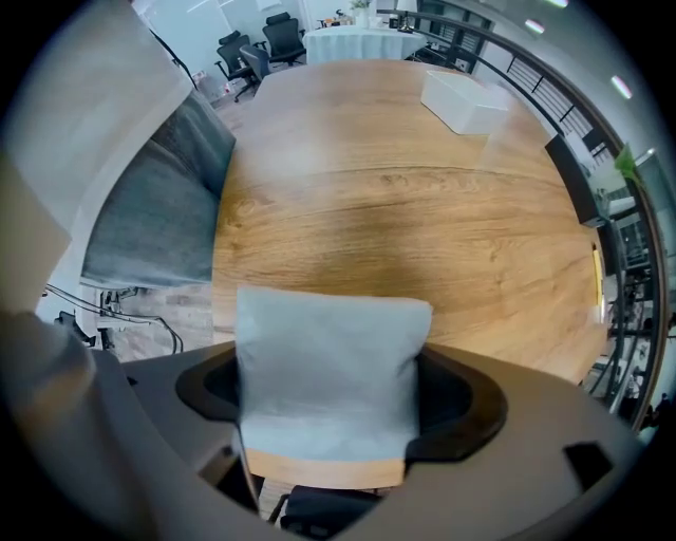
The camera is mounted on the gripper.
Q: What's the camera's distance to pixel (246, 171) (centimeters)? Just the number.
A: 22
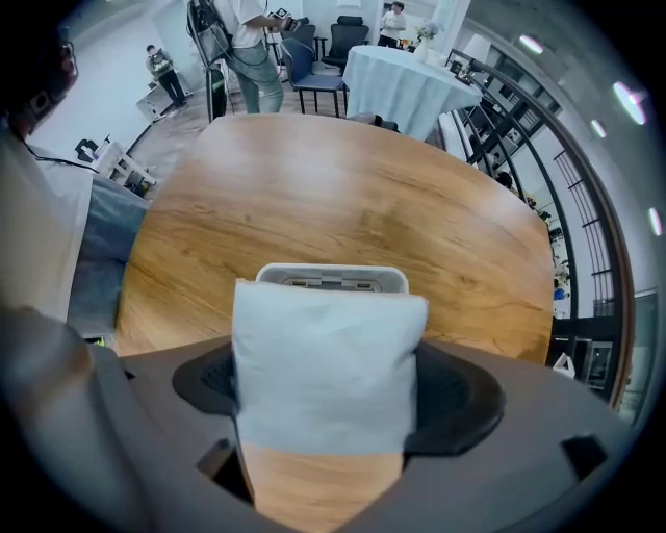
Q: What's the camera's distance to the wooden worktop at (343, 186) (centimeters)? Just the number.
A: 22
